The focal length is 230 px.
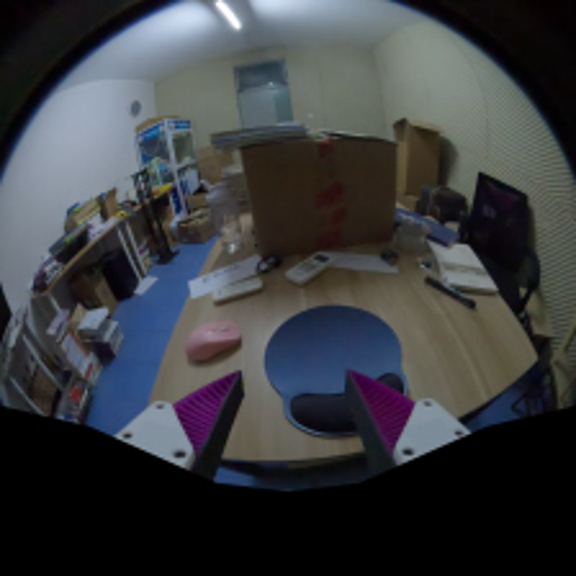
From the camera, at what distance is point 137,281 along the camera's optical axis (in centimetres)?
202.5

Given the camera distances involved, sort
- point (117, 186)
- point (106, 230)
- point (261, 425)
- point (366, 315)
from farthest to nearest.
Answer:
point (117, 186)
point (106, 230)
point (366, 315)
point (261, 425)

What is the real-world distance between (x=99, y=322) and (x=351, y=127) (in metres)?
4.103

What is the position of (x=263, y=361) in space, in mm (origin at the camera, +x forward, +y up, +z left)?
(355, -121, 41)

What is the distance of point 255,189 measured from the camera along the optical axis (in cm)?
50.2

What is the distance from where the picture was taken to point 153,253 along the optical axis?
2552 mm

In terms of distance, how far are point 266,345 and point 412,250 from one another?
1.571 ft

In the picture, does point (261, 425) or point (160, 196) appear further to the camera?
point (160, 196)

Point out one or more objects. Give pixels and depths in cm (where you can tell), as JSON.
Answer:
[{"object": "white keyboard", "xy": [237, 291], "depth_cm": 50.1}, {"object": "pink mouse", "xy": [214, 340], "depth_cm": 37.2}, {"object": "large cardboard box", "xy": [320, 189], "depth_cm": 52.2}, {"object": "wooden desk", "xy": [248, 374], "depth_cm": 34.1}, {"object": "monitor", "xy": [500, 222]}]

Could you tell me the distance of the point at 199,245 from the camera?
2.590 m

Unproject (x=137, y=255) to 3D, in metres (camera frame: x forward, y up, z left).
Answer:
(2.089, 0.353, 1.689)

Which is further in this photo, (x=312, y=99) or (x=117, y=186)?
(x=312, y=99)

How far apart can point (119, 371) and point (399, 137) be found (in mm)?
3282

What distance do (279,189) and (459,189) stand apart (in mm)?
2048

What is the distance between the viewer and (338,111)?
2.731 m

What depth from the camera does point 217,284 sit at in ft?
1.830

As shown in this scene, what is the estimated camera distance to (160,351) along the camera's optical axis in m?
1.321

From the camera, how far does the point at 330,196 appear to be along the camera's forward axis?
1.762 feet
